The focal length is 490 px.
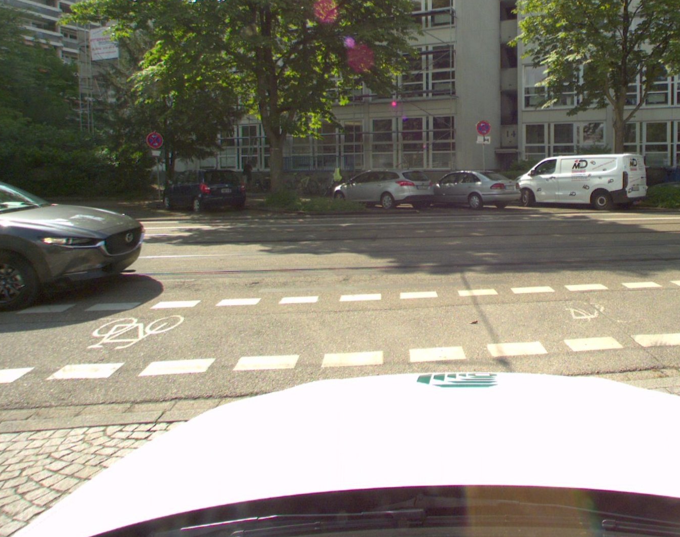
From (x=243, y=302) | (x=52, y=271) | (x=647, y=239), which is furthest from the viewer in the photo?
(x=647, y=239)

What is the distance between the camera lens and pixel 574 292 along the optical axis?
5.61m

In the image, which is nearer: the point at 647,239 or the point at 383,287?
the point at 383,287

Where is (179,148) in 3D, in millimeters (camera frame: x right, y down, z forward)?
(-6779, -5262, 23138)

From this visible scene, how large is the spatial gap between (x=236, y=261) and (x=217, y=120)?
47.8 ft

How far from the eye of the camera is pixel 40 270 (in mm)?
6942

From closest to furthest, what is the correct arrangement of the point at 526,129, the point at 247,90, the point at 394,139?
1. the point at 247,90
2. the point at 394,139
3. the point at 526,129

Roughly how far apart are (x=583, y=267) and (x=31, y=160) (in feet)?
81.3

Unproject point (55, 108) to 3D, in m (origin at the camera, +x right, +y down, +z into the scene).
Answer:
(-24.16, -14.11, 47.95)

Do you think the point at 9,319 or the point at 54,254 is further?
the point at 54,254

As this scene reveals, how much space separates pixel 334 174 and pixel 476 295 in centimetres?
1926

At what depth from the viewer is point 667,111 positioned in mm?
25310

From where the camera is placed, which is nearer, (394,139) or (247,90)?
(247,90)

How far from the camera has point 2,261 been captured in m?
6.55

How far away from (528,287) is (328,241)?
5254mm

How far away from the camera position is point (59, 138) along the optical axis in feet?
88.5

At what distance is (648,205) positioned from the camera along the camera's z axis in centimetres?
1594

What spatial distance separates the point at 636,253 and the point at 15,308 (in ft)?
28.2

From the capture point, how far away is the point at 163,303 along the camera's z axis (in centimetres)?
653

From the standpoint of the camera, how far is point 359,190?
60.6 ft

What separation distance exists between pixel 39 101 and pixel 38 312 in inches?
1811

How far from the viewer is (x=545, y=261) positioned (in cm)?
738

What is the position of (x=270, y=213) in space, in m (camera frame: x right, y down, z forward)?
(-2.20, -1.87, 17.42)
